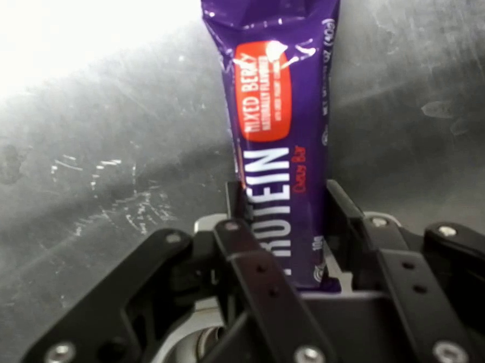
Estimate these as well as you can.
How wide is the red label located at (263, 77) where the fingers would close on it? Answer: 0.7 inches
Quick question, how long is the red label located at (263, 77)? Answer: 1.4 inches
